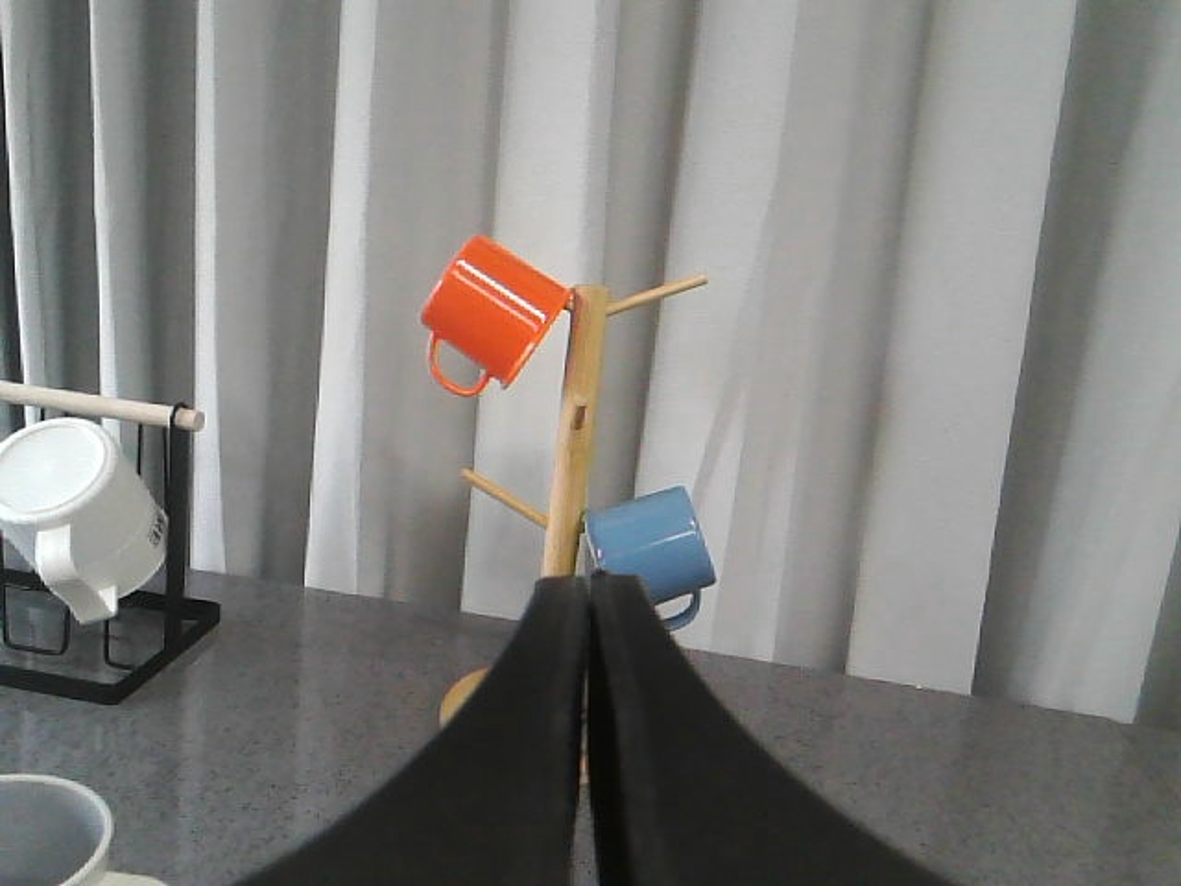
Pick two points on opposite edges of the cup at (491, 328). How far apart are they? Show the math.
Physical span ≈ 6.7 cm
Edges: (433, 291), (530, 353)
Span in the image = √((530 - 433)² + (353 - 291)²) = 115 px
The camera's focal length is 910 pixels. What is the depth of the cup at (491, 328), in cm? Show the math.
Distance from the camera = focal length · physical span / span in the image = 910 · 6.7 / 115 = 53.0 cm
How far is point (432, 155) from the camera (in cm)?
70.3
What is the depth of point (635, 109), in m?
0.668
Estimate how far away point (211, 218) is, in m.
0.705
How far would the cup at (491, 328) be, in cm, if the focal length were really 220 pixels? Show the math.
Distance from the camera = focal length · physical span / span in the image = 220 · 6.7 / 115 = 12.8 cm
